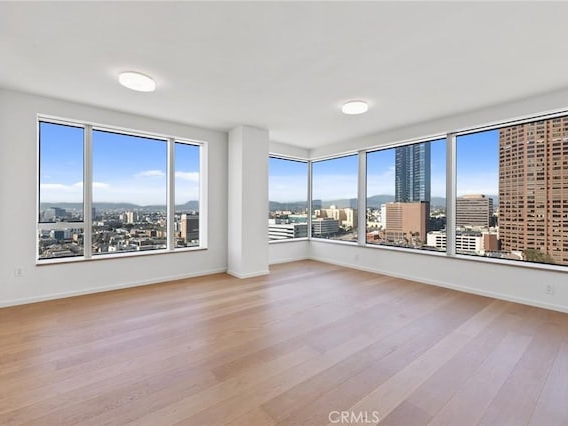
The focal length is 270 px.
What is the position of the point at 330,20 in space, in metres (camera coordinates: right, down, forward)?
(0.37, -1.50, 2.09)

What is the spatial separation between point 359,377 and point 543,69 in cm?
355

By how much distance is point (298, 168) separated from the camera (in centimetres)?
674

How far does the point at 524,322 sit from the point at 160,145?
229 inches

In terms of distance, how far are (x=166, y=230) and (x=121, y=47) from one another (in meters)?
3.08

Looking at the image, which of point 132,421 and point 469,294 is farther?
point 469,294

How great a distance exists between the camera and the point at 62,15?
2.15m

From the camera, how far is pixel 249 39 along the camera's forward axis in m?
2.36

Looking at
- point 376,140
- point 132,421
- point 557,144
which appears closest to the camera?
point 132,421

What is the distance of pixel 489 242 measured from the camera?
155 inches

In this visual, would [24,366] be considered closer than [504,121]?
Yes

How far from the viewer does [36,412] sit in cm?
172

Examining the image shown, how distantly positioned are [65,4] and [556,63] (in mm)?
4347

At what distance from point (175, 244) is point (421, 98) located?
4580 millimetres

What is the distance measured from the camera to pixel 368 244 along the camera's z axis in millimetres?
5599

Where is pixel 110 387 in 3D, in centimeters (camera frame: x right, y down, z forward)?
(-120, 121, 194)

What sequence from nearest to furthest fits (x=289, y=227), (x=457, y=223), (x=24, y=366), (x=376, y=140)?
(x=24, y=366) < (x=457, y=223) < (x=376, y=140) < (x=289, y=227)

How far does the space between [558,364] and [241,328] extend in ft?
9.11

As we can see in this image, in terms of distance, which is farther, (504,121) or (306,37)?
(504,121)

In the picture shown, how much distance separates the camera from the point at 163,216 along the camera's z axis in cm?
495

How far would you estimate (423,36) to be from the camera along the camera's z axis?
2.23m

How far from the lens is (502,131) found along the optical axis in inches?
151

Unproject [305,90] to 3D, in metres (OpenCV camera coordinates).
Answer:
(0.28, -1.53, 3.36)
